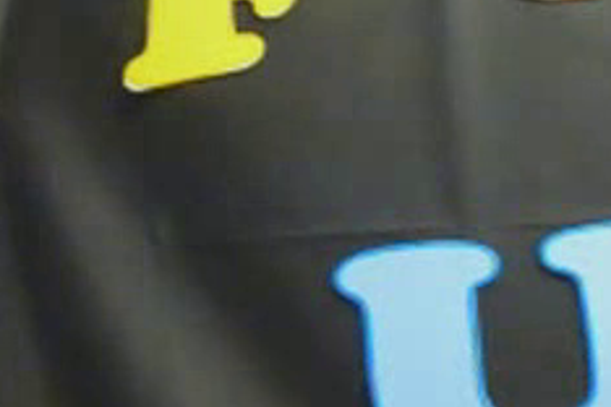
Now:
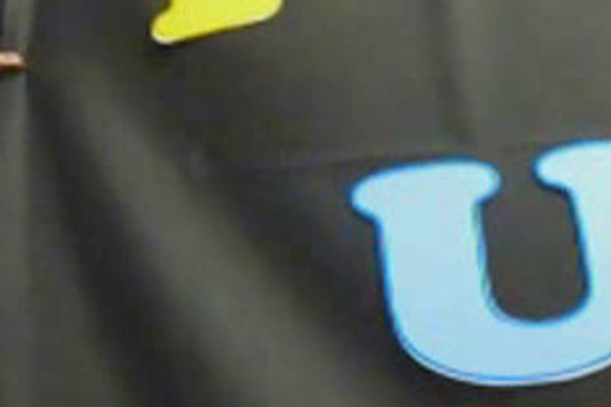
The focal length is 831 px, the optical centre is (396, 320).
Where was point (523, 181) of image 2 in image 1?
[526, 265]
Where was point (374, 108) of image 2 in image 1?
[364, 174]
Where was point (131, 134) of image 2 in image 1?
[98, 193]
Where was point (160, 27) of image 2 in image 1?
[133, 73]
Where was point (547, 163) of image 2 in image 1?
[553, 245]
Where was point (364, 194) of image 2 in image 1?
[349, 274]
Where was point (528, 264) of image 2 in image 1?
[527, 358]
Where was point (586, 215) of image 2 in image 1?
[594, 305]
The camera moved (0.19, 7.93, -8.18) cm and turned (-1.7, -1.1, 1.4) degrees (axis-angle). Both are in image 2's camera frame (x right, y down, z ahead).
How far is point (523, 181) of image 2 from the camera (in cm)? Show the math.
Same point in image 1: (526, 265)
Lens distortion: too large to triangulate
Depth by eye ≈ 89.0 cm
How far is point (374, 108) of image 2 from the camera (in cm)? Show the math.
Same point in image 1: (364, 174)
Lens distortion: too large to triangulate
Depth by eye ≈ 93.0 cm
